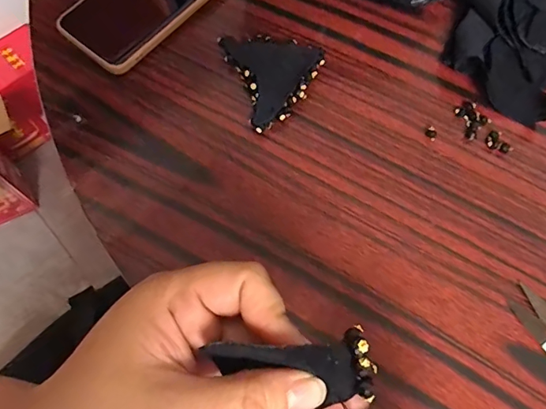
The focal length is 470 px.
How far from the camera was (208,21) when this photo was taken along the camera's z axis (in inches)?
15.66

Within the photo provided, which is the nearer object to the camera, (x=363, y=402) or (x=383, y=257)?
(x=363, y=402)

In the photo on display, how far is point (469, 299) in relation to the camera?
29.7cm

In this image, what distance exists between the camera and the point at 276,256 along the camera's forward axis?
1.025ft

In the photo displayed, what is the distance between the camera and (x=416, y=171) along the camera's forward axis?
0.333 m

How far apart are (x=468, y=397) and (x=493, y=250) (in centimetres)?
9.4

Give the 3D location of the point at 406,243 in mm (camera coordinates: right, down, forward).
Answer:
(90, 26, 312)

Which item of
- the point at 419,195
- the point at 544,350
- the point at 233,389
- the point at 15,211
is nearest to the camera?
the point at 233,389

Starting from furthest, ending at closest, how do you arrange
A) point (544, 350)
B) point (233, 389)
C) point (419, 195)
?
point (419, 195)
point (544, 350)
point (233, 389)

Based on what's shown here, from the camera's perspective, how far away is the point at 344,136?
34.4cm

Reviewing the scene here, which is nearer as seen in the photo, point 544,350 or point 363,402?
point 363,402

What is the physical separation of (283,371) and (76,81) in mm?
295

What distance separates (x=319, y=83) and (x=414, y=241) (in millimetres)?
136

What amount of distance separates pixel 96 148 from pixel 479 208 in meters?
0.275

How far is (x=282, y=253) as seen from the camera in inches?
12.35

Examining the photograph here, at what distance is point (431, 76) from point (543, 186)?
0.385 feet

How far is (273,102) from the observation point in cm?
34.0

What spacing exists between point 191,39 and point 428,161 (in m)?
0.215

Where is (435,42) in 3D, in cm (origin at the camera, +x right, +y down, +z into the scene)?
(13.2, -13.2, 37.4)

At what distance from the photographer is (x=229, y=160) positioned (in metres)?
0.332

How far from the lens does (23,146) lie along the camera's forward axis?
44.98 inches

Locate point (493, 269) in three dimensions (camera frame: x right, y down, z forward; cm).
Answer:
(14.4, 4.2, 30.3)
